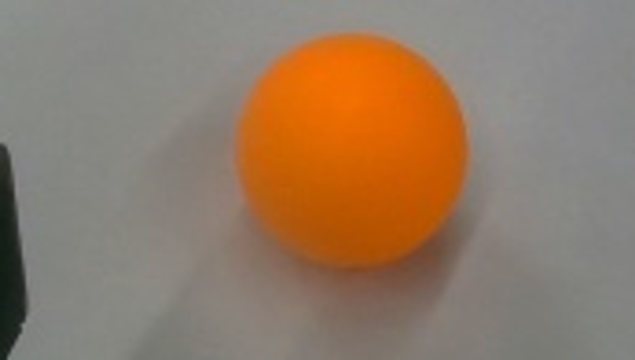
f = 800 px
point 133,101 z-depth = 166 mm
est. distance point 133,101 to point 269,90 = 48 mm
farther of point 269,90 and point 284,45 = point 284,45
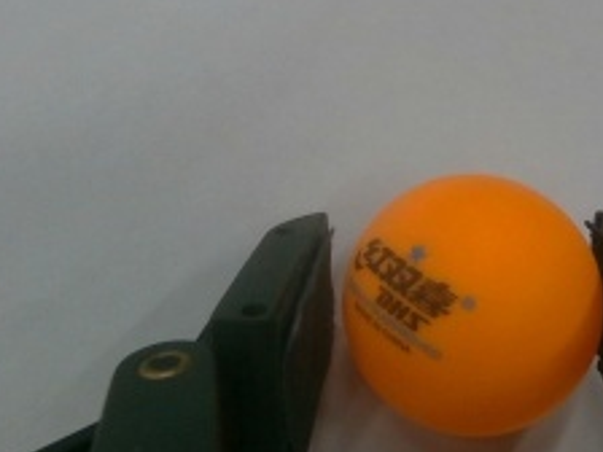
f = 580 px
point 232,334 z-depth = 66 mm
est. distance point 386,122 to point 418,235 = 70 mm
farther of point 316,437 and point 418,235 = point 316,437
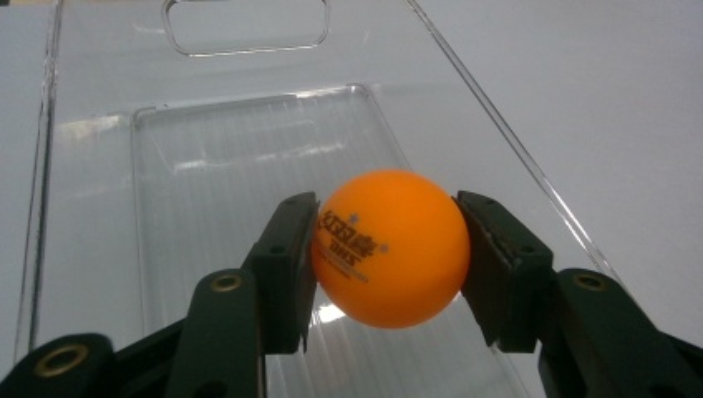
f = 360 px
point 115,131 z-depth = 204 mm
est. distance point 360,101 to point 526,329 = 201 mm
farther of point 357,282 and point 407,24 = point 407,24
